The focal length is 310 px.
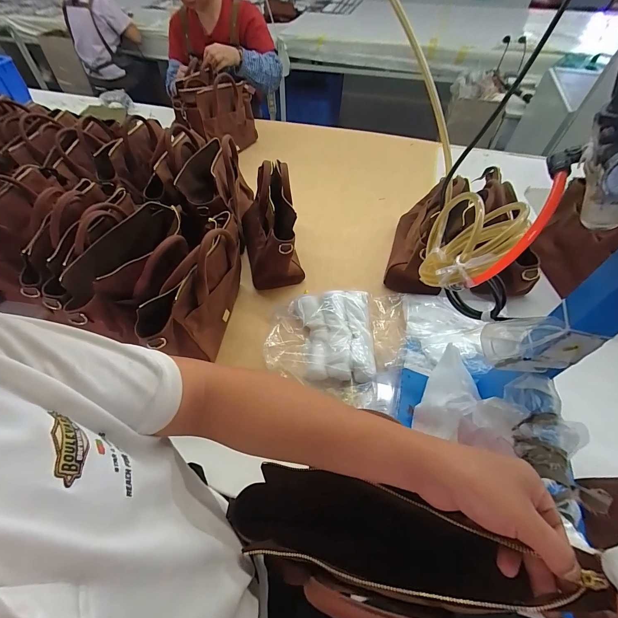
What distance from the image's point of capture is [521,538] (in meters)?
0.25

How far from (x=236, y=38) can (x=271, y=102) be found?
1032 mm

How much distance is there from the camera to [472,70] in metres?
1.61

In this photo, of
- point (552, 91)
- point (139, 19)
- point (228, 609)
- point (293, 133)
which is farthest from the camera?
point (139, 19)

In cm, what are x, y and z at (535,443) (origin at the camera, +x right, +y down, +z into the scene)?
(23.9, 14.3, 35.4)

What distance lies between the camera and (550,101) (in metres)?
1.47

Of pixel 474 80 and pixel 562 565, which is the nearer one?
pixel 562 565

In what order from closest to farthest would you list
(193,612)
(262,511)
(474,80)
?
1. (193,612)
2. (262,511)
3. (474,80)

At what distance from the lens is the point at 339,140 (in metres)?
1.13

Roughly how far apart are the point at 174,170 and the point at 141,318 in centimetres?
40.4

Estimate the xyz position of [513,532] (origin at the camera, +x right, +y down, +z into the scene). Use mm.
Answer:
(153, 169, 250)

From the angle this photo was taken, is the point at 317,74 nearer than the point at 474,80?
No

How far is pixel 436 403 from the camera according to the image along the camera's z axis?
0.50 metres

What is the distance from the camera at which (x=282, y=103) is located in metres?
2.30

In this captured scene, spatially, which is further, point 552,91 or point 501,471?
point 552,91

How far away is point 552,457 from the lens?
0.34 meters

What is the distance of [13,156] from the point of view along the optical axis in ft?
2.38

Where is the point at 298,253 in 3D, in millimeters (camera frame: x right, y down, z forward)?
(-32, -148, 836)

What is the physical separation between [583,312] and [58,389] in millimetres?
482

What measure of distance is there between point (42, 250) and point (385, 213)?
1.04 meters

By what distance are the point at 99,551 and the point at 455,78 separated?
85.42 inches

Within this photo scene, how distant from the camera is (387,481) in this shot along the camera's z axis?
28.9 centimetres

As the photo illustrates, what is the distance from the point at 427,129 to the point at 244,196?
807 millimetres
